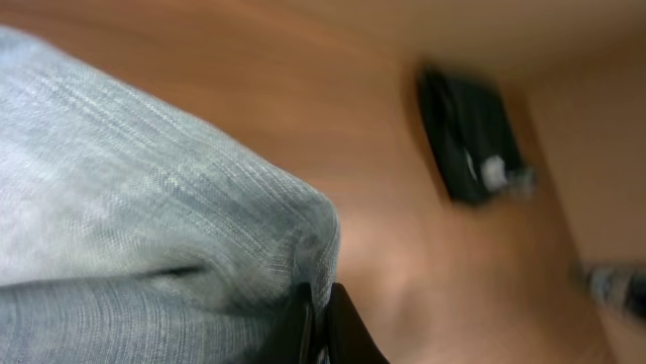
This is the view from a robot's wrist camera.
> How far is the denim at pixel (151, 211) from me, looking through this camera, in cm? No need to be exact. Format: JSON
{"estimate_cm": 18}
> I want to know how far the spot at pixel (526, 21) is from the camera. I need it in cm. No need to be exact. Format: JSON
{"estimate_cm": 56}
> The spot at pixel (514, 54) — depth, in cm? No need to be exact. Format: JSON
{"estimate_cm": 67}
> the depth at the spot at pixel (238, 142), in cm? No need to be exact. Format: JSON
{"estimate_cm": 34}
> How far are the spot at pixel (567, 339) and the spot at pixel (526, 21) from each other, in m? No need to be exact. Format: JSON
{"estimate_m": 0.60}
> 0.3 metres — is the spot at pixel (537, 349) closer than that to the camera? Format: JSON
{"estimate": false}
